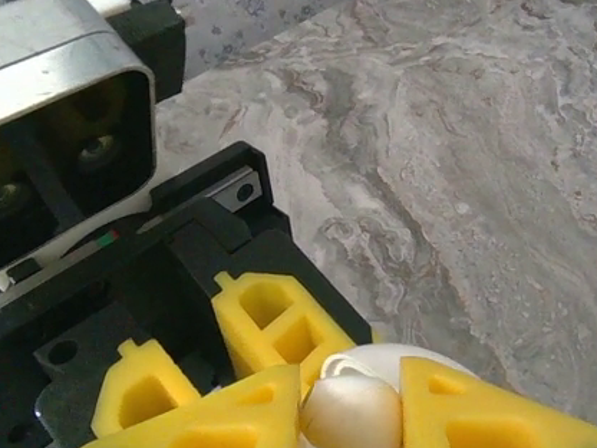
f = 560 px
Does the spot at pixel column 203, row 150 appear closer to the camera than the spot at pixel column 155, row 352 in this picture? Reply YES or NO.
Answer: NO
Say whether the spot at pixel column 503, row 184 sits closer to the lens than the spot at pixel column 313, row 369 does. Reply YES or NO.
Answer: NO
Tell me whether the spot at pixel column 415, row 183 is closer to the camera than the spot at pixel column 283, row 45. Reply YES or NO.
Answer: YES
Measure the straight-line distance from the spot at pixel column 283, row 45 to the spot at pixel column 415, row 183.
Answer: roughly 0.285 m
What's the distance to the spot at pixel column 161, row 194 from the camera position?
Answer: roughly 0.158 m
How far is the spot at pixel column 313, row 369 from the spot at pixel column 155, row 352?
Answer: roughly 0.034 m
